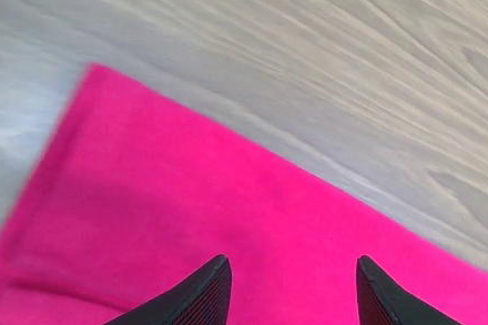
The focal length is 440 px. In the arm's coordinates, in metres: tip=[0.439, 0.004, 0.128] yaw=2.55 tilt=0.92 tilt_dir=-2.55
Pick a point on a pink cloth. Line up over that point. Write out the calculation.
Pink cloth: pixel (144, 189)
Where the gripper would land: (214, 236)
Gap right in the picture ≈ -0.036 m
Gap up in the picture ≈ 0.027 m
Picture right, in the arm's axes = (cos(yaw), sin(yaw)) = (cos(2.55), sin(2.55)) = (-0.830, 0.558)
Picture up, in the arm's axes = (-sin(yaw), cos(yaw)) = (-0.558, -0.830)
Move = gap right × picture right + gap up × picture up = -0.036 × (-0.830, 0.558) + 0.027 × (-0.558, -0.830) = (0.015, -0.042) m
Goal = tip + move = (0.439, 0.004) + (0.015, -0.042) = (0.454, -0.038) m
Length of the move = √(0.015² + (-0.042)²) = 0.045 m
Already lined up (within 0.02 m)? 0.045 ≥ 0.02, so no
